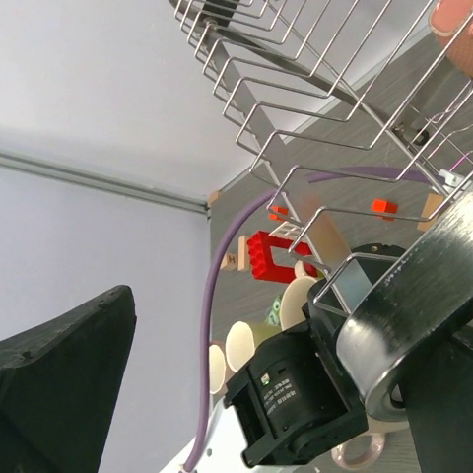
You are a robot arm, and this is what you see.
Q: Suppose the pink mug located at (447, 20) gets nudged to the right in the picture; would it end up more centred?
A: no
Q: Splitting the image down the middle and listing items per half, on which half's list, right or left, does the pink mug located at (447, 20) not appear?
A: left
